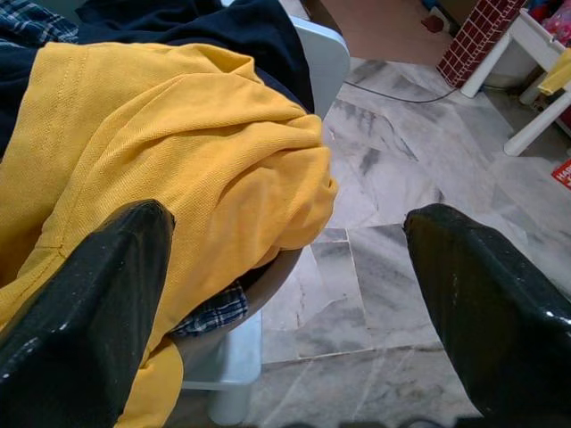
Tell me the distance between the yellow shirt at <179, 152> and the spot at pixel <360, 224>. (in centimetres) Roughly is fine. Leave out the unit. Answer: 99
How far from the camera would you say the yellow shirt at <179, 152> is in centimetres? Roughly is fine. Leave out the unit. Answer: 19
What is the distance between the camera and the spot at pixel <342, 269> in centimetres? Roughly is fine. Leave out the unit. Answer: 102
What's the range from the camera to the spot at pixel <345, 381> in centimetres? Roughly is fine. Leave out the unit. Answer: 84
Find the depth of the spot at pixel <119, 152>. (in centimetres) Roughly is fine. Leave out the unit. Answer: 18
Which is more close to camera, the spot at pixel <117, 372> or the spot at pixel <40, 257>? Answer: spot at pixel <117, 372>
